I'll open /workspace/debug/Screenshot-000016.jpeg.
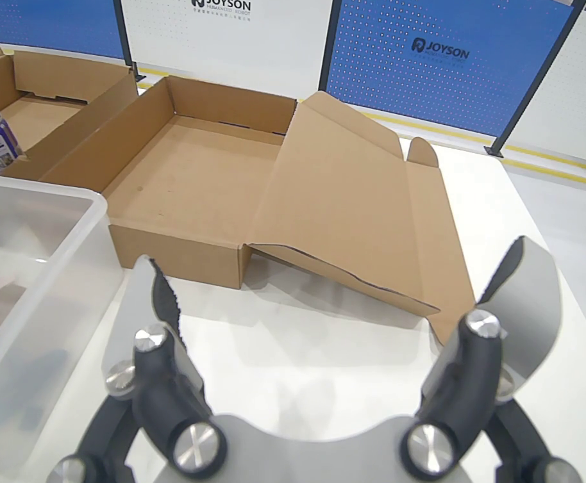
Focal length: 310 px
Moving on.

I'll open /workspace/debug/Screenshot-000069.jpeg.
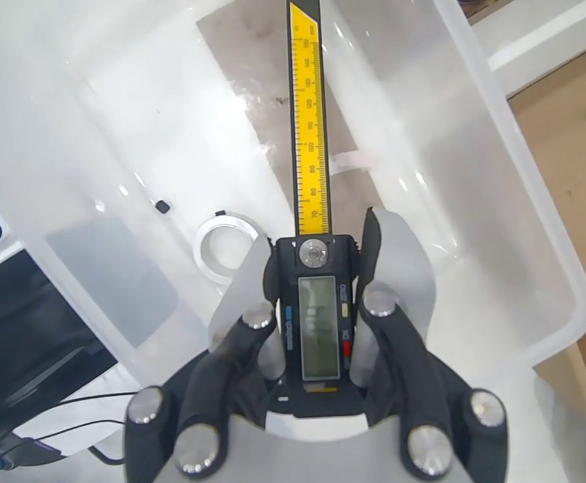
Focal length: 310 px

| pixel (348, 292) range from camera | 11cm. |
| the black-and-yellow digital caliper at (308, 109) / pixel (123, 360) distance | 14cm. |
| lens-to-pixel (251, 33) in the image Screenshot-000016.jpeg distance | 215cm. |
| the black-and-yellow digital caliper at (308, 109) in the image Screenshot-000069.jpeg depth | 13cm. |
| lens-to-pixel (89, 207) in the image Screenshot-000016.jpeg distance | 26cm. |
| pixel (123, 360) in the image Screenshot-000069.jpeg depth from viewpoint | 14cm. |
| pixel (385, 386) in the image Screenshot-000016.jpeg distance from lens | 27cm. |
